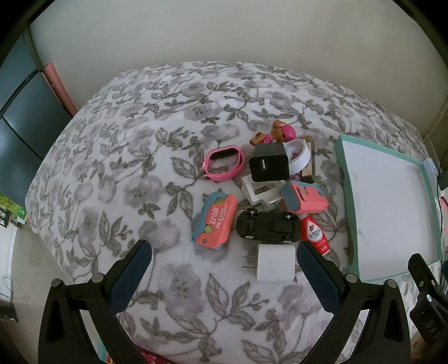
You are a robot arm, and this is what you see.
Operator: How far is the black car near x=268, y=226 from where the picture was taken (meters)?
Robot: 0.191
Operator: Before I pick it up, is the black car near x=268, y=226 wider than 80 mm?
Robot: No.
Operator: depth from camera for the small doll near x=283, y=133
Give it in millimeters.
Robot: 237
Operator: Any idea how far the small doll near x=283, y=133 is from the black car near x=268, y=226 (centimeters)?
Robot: 14.2
